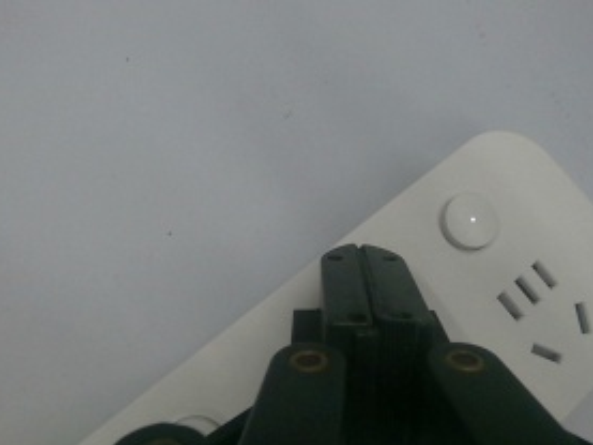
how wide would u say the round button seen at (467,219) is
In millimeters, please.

15 mm.

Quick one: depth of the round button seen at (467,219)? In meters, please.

0.122 m.

